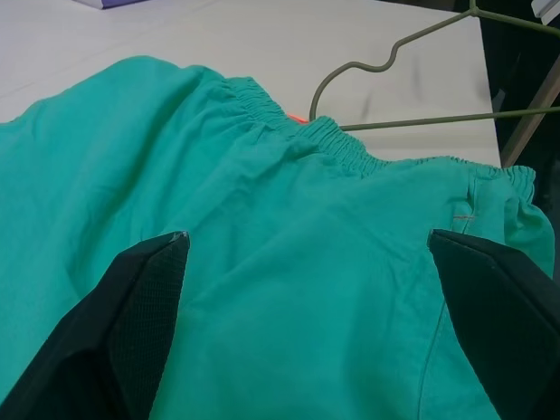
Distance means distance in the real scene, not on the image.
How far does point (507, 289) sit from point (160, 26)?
0.476 meters

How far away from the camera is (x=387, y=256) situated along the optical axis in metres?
0.173

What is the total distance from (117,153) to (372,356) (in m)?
0.171

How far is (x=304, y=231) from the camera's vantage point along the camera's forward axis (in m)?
0.182

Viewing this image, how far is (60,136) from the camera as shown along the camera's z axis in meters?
0.219

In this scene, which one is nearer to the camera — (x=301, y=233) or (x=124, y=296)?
(x=124, y=296)

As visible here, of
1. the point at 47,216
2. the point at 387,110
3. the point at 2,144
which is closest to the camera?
the point at 47,216

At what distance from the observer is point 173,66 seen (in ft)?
0.866

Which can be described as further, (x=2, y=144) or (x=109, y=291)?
(x=2, y=144)

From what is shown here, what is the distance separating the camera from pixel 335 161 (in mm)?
221

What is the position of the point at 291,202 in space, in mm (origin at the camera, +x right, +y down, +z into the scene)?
(7, -4, 199)

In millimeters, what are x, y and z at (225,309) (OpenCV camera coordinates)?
(-24, 44, 156)

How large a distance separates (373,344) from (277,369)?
0.042m

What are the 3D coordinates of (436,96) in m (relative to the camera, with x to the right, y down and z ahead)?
(0.154, -0.112, 0.347)

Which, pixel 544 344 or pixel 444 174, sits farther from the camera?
pixel 444 174

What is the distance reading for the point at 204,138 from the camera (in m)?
0.232

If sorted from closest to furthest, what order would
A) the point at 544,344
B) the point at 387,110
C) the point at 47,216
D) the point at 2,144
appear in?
the point at 544,344, the point at 47,216, the point at 2,144, the point at 387,110

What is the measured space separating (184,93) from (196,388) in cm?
19.2

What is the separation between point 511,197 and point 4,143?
0.974ft

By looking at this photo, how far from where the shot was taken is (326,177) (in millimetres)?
212

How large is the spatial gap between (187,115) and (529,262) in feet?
0.709

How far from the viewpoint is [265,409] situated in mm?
130

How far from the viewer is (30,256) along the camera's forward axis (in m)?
0.163
